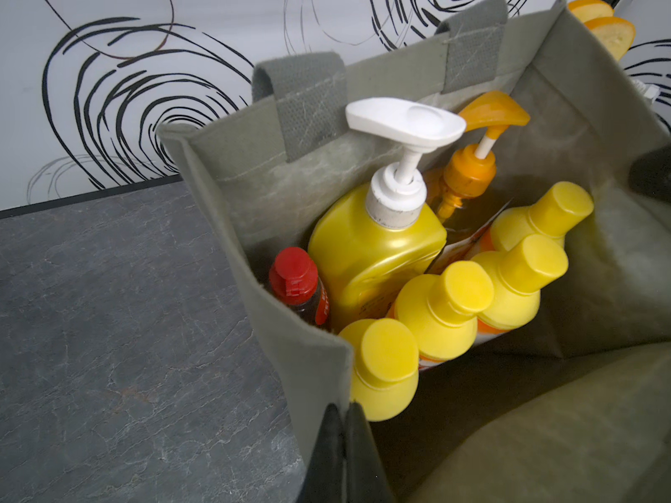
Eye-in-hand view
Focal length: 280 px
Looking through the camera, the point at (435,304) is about 15.9 centimeters away.
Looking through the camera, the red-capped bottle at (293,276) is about 16.2 centimeters away.
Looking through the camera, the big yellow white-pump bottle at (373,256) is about 18.3 centimeters away.
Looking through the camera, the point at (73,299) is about 36.8 centimeters away.
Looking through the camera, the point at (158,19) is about 35.0 centimeters away.
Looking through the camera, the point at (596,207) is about 18.0 centimeters away.
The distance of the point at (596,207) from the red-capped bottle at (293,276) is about 19.9 centimeters.
